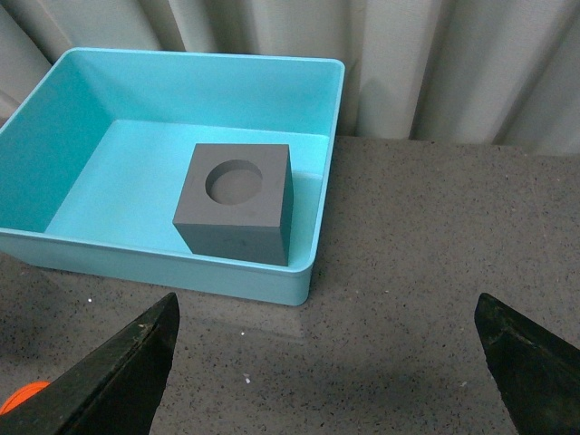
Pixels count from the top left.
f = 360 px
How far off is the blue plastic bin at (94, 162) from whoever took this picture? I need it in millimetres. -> ~446 mm.
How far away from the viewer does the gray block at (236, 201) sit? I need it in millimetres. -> ~312 mm.
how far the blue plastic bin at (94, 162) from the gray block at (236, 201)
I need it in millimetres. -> ~245 mm.
